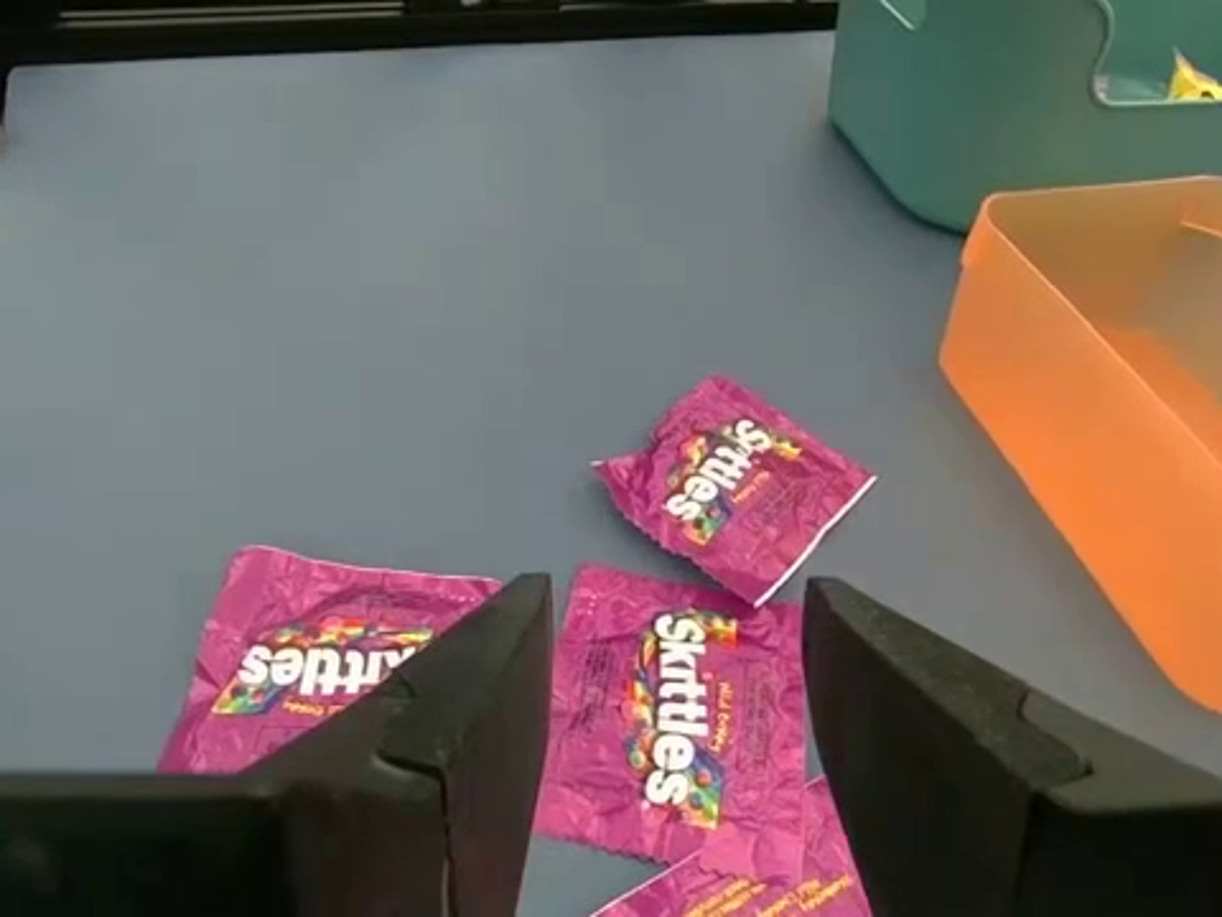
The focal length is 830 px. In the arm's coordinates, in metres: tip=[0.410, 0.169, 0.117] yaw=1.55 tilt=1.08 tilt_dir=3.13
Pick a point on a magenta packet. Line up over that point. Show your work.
Magenta packet: at (737, 487)
Spot straight below the gripper: (656, 869)
Error right in the image ≈ 0.031 m
Error up in the image ≈ 0.118 m
Image right, in the arm's axes = (cos(yaw), sin(yaw)) = (cos(1.55), sin(1.55)) = (0.021, 1.000)
Image up, in the arm's axes = (-sin(yaw), cos(yaw)) = (-1.000, 0.021)
Move = error right × image right + error up × image up = 0.031 × (0.021, 1.000) + 0.118 × (-1.000, 0.021) = (-0.117, 0.033) m
New position = tip + move = (0.410, 0.169) + (-0.117, 0.033) = (0.293, 0.202) m
Length of the move = √((-0.117)² + 0.033²) = 0.122 m
Lined up to begin with (within 0.02 m)? 0.122 ≥ 0.02, so no
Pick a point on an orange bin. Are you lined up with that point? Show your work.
Orange bin: at (1182, 345)
Spot straight below the gripper: (656, 869)
Error right in the image ≈ 0.227 m
Error up in the image ≈ 0.206 m
Image right, in the arm's axes = (cos(yaw), sin(yaw)) = (cos(1.55), sin(1.55)) = (0.021, 1.000)
Image up, in the arm's axes = (-sin(yaw), cos(yaw)) = (-1.000, 0.021)
Move = error right × image right + error up × image up = 0.227 × (0.021, 1.000) + 0.206 × (-1.000, 0.021) = (-0.201, 0.231) m
New position = tip + move = (0.410, 0.169) + (-0.201, 0.231) = (0.209, 0.400) m
Length of the move = √((-0.201)² + 0.231²) = 0.306 m
Lined up (within 0.02 m)? 0.306 ≥ 0.02, so no
